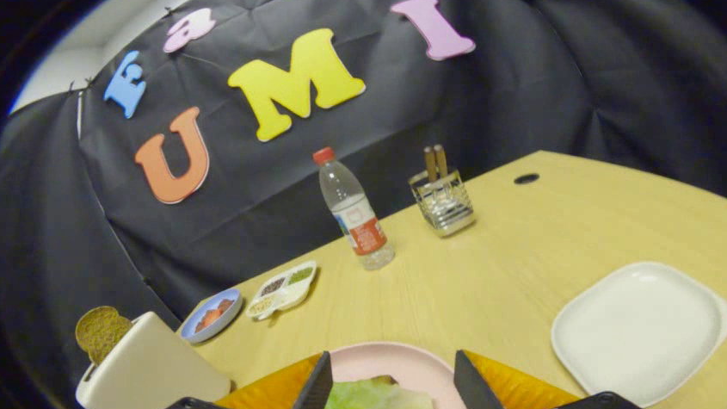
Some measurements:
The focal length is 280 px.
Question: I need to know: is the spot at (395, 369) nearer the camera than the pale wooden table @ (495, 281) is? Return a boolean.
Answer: True

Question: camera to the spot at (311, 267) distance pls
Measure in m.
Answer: 0.568

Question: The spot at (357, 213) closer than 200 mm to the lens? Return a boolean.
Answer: False

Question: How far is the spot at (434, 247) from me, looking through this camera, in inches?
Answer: 17.3

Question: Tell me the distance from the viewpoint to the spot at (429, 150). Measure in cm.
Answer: 36.7

